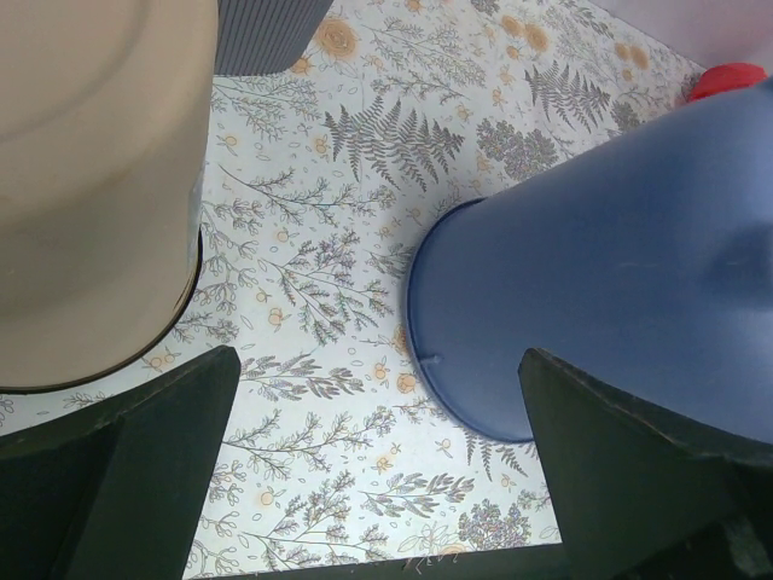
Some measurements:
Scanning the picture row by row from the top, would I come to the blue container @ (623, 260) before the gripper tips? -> yes
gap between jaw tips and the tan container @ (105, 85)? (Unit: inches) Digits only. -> 4.0
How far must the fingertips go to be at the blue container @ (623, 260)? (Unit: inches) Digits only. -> 6.2
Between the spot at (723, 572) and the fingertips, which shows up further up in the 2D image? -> the fingertips
